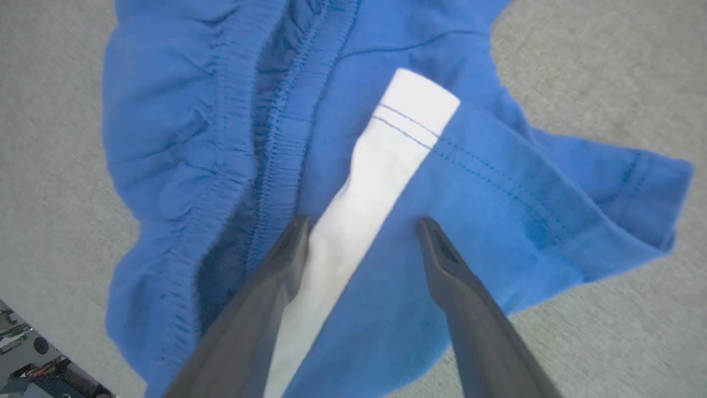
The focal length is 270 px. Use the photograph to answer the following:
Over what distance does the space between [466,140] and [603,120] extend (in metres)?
0.070

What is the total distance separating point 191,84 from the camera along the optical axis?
0.101 meters

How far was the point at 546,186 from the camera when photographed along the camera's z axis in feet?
0.330

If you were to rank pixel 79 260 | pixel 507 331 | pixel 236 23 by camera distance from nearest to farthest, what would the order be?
1. pixel 507 331
2. pixel 236 23
3. pixel 79 260

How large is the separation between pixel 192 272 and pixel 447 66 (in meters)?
0.120

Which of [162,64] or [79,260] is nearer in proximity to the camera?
[162,64]

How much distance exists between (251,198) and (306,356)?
0.071m

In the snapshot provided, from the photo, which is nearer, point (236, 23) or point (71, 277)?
point (236, 23)

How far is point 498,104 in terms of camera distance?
0.104 meters

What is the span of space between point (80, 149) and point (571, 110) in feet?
0.749

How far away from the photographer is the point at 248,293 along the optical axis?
0.231 ft

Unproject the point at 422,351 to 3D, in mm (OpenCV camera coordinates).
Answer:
(30, 66, 115)

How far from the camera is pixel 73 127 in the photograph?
0.412 feet

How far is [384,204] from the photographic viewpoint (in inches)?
4.20

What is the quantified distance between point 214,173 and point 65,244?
0.339ft

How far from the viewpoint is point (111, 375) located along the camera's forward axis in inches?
5.52

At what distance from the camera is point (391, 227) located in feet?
0.356

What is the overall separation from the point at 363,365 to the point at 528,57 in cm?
15.1

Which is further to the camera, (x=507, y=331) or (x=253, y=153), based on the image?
(x=253, y=153)

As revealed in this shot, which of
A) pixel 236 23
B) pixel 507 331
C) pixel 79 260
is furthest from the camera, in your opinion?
pixel 79 260

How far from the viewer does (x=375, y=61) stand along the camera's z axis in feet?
0.355

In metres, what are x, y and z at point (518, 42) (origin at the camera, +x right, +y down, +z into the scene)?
(0.071, -0.067, 0.115)

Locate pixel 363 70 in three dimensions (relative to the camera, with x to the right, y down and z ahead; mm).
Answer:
(4, -51, 109)
